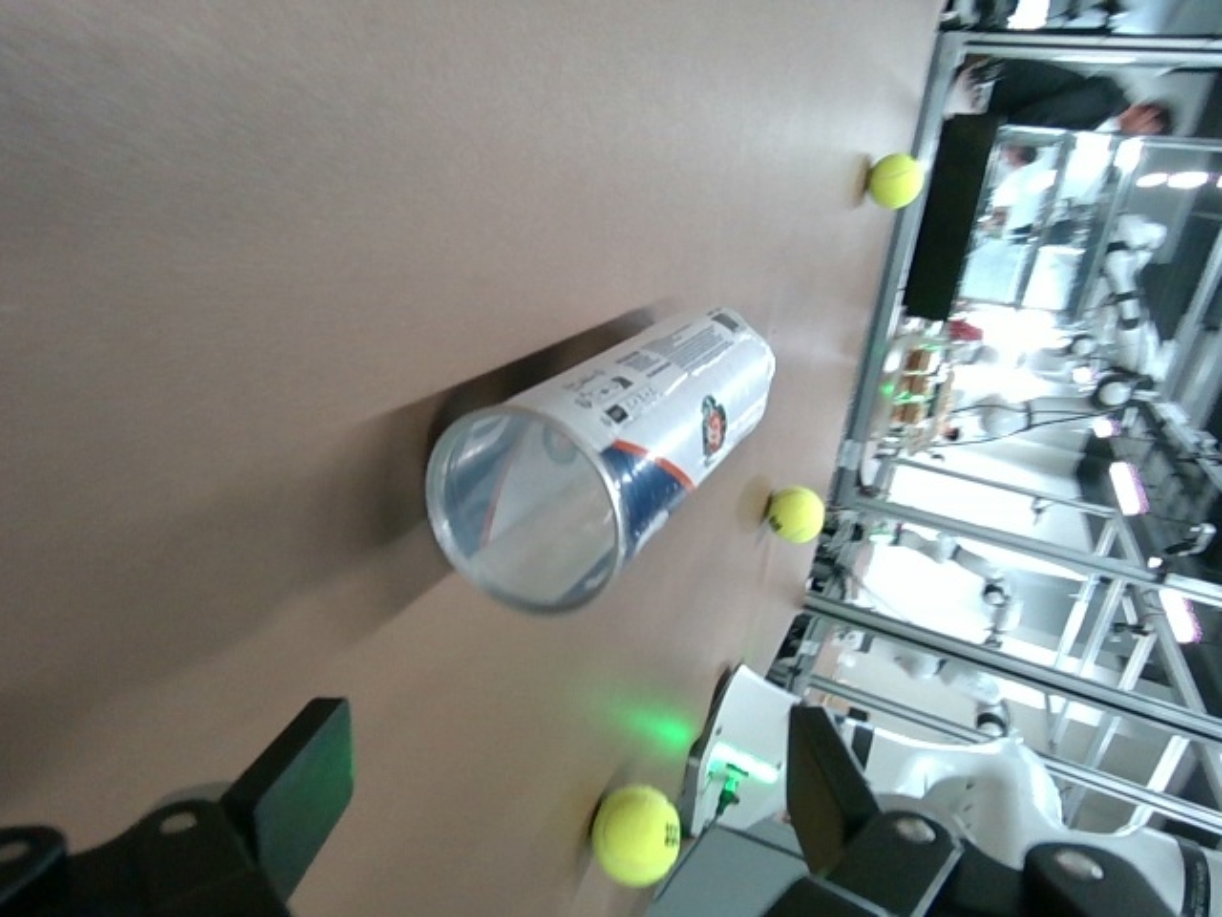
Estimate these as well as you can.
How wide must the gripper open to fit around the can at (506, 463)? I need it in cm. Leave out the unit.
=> 6.6
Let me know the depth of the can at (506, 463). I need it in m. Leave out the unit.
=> 0.259
